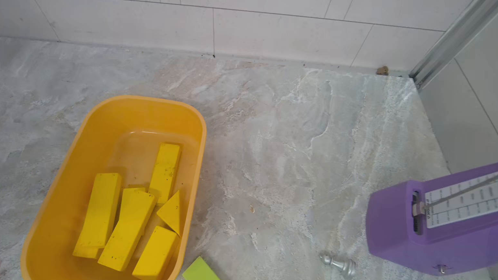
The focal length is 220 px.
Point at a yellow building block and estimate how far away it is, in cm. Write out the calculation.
Location: (162, 244)
Edges: (144, 249), (168, 261)
Apparent span = √((168 - 144)² + (261 - 249)²) = 27 px
Physical span ≈ 3.3 cm
Distance = focal length × physical span / apparent span = 220 × 3.3 / 27 = 26.9 cm
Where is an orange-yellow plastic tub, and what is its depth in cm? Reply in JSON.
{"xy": [125, 128], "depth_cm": 35.2}
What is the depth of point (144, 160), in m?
0.343
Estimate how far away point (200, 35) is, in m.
0.453
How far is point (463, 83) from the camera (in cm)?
41.7
